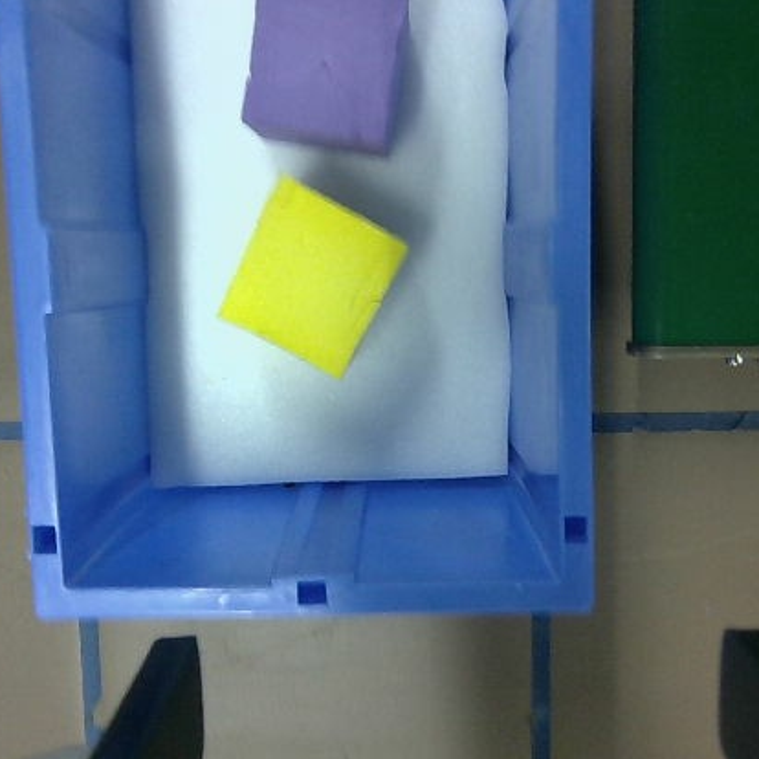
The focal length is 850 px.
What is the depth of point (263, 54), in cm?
32.6
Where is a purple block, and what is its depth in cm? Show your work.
Location: (332, 32)
Edge pixels: (251, 48), (400, 70)
Size in the image = sqrt((400 - 251)**2 + (70 - 48)**2) = 151 px
Real size ~ 5.8 cm
Distance = focal length * real size / size in the image = 850 * 5.8 / 151 = 32.6 cm
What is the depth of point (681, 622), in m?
0.444
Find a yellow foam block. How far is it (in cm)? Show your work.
Location: (319, 266)
Edge pixels: (276, 344), (346, 209)
Size in the image = sqrt((346 - 276)**2 + (344 - 209)**2) = 152 px
Real size ~ 6.1 cm
Distance = focal length * real size / size in the image = 850 * 6.1 / 152 = 34.1 cm
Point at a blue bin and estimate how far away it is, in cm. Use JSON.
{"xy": [123, 549], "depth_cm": 33.8}
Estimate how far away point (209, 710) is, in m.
0.452
